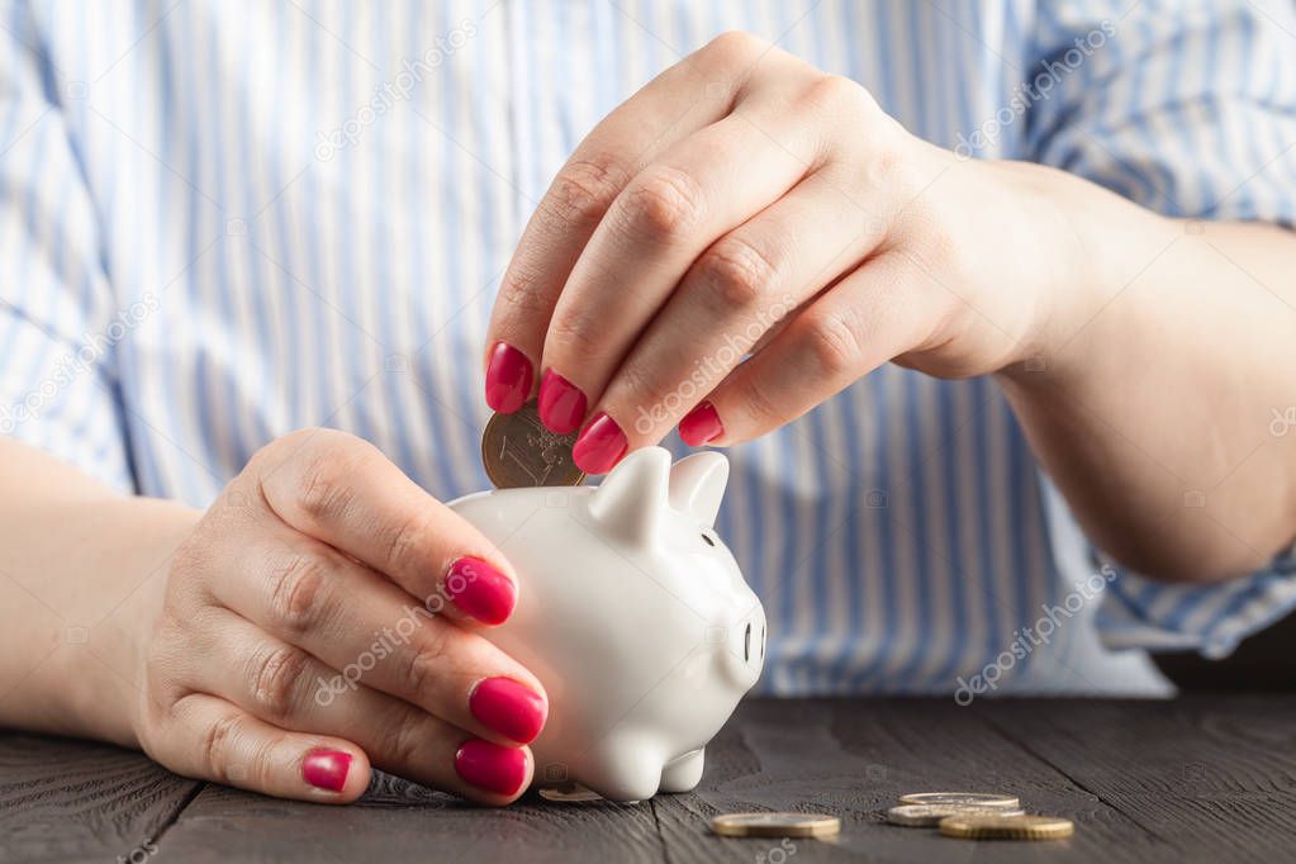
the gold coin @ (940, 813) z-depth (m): 0.363
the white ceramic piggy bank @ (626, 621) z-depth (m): 0.382
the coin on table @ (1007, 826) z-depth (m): 0.351
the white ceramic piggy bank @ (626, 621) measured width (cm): 6.2
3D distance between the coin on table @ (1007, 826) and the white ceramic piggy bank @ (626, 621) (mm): 80
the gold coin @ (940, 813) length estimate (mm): 25
